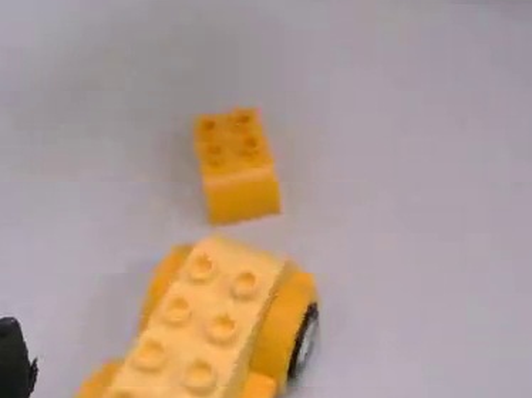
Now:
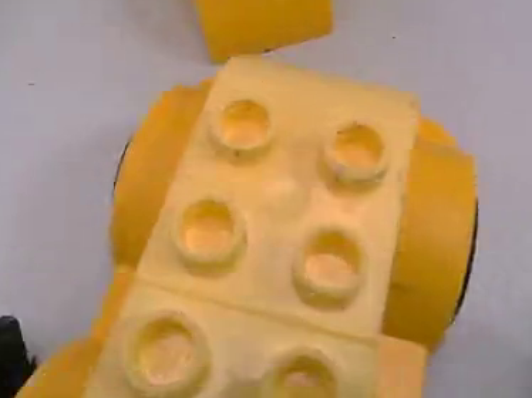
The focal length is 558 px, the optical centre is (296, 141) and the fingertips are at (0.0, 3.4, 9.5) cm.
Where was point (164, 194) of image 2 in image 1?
[163, 296]
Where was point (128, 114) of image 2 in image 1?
[157, 252]
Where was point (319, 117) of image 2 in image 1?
[238, 265]
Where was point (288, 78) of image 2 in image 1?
[226, 248]
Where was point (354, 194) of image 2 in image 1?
[241, 301]
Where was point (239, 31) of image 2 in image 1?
[226, 210]
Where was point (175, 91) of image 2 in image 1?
[180, 246]
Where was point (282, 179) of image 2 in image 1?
[212, 292]
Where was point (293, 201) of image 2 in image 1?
[215, 301]
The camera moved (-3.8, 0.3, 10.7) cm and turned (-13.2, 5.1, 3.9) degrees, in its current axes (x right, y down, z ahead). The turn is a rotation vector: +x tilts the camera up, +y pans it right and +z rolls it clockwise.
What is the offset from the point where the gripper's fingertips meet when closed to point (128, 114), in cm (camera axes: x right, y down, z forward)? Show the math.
In image 1: (157, 252)
Lens distortion: small
With the camera's turn undone = (157, 252) rotated by (13.2, -5.1, -3.9) degrees = (110, 134)
Shift in y = 134 − 114 = 20 px
Pixels from centre = 134 − 141 = -7 px
Depth = (focal length × move down − pixels from centre × move ahead) / shift = (558 × 0.3 − (-7) × 10.7) / 20 = (167.4 − (-74.9)) / 20 = 242.3 / 20 = 12.1 cm
Right of the camera = (x − centre x) × depth / focal length = (128 − 296) × 12.1 / 558 = -3.6 cm
Down from the camera = (y − centre y) × depth / focal length = (114 − 141) × 12.1 / 558 = -0.6 cm
Offset = (right, down, depth) − fingertips = (-3.6, -0.6, 12.1) − (0.0, 3.4, 9.5) = (-3.6, -4.0, 2.6) cm
Would the fingertips close on that exact spot? no
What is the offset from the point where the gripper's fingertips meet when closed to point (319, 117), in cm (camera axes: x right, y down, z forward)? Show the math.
In image 1: (238, 265)
Lens distortion: small
With the camera's turn undone = (238, 265) rotated by (13.2, -5.1, -3.9) degrees = (193, 140)
Shift in x = 193 − 319 = -126 px
Pixels from centre = 193 − 296 = -103 px
Depth = (focal length × move right − pixels from centre × move ahead) / shift = (558 × (-3.8) − (-103) × 10.7) / (-126) = (-2120.4 − (-1102.1)) / (-126) = -1018.3 / (-126) = 8.1 cm
Right of the camera = (x − centre x) × depth / focal length = (319 − 296) × 8.1 / 558 = 0.3 cm
Down from the camera = (y − centre y) × depth / focal length = (117 − 141) × 8.1 / 558 = -0.3 cm
Offset = (right, down, depth) − fingertips = (0.3, -0.3, 8.1) − (0.0, 3.4, 9.5) = (0.3, -3.7, -1.4) cm
Would the fingertips close on that exact spot? no
